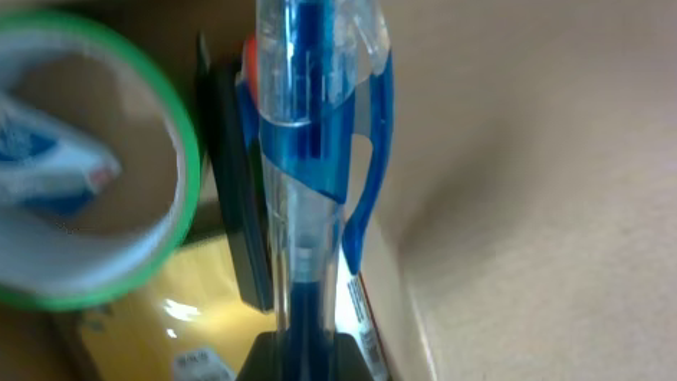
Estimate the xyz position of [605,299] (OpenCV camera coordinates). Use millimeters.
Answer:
(68, 28, 123)

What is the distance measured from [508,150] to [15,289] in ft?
0.485

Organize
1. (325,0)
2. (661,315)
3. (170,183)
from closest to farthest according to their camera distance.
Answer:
(325,0), (661,315), (170,183)

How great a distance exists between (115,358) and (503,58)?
18.3 centimetres

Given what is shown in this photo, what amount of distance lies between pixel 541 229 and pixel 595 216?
0.047 ft

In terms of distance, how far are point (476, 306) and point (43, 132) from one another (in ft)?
0.445

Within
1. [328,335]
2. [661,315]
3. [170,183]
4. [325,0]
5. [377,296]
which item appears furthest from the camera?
[170,183]

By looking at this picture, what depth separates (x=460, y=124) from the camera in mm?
103

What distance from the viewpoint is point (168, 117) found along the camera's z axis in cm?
13.5

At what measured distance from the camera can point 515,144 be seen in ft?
0.350

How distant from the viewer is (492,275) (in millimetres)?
114

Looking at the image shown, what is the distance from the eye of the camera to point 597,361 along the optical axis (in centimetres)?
12.8

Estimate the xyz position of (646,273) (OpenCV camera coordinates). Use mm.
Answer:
(78, 21, 124)

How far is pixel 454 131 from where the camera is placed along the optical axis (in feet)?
0.338

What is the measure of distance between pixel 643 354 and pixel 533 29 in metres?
0.093

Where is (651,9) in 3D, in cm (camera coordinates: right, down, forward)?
(6.8, -4.0, 10.5)

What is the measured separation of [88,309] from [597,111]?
0.185 meters

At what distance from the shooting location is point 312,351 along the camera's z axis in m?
0.083

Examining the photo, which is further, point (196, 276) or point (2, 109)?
point (196, 276)

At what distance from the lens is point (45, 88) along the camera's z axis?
0.556 ft

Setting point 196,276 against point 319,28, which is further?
point 196,276

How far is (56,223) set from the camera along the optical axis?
0.176 m

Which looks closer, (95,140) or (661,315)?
(661,315)
